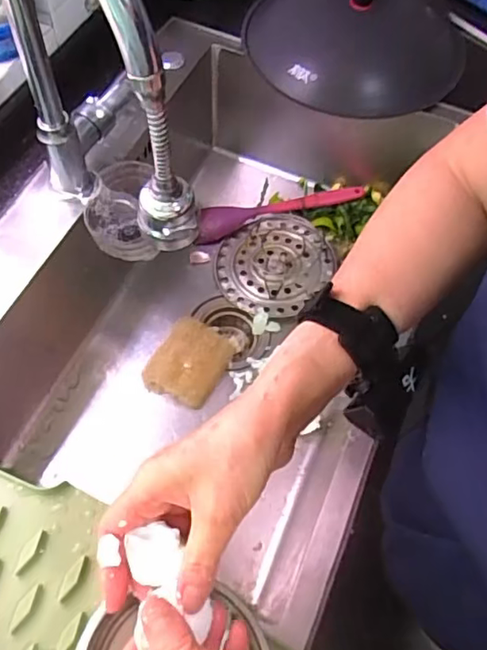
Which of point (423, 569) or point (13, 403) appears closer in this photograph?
point (423, 569)

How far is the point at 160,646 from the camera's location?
0.32 meters

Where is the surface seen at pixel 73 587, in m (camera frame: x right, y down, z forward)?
(-0.131, 0.199, 0.454)

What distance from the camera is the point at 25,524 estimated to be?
0.48 m

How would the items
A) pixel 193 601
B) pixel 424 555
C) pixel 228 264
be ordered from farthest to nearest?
pixel 228 264
pixel 424 555
pixel 193 601

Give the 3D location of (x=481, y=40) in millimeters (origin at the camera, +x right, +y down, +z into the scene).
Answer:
(328, -395, 782)

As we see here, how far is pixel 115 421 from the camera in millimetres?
731

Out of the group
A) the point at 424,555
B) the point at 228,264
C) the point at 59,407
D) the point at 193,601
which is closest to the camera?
the point at 193,601

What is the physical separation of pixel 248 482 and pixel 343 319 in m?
0.12

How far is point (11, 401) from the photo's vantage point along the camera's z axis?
73.3 centimetres

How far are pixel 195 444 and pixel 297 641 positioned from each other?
209mm

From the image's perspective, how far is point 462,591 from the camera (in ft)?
1.29

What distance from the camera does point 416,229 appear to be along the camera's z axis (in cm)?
37.5

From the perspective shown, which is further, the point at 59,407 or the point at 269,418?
the point at 59,407

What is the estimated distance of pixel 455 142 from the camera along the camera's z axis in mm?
373

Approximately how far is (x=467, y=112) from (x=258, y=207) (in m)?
0.31

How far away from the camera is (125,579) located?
1.183 feet

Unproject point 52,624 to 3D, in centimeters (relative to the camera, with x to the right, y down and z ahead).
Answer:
(-14.3, 22.2, 44.5)

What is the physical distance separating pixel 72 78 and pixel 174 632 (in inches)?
24.30

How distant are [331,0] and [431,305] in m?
0.52

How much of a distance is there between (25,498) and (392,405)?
310 millimetres

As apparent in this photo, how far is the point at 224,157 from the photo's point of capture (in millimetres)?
913

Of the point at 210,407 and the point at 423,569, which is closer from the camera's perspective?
the point at 423,569
